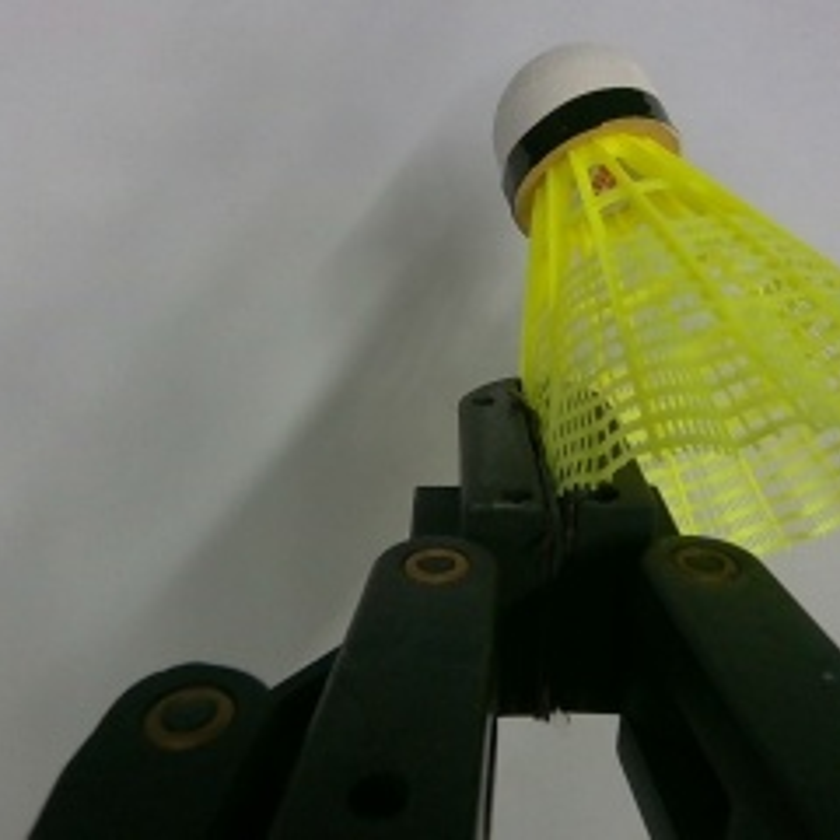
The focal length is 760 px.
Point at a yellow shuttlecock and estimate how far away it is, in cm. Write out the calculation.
Position in the image: (726, 369)
Opposite edges: (566, 488), (786, 233)
Span in pixels = √((786 - 566)² + (488 - 233)²) = 337 px
Actual span ≈ 4.0 cm
Distance = focal length × actual span / span in pixels = 760 × 4.0 / 337 = 9.0 cm
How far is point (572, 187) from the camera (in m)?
0.094
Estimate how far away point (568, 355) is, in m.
0.092
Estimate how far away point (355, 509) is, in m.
0.155
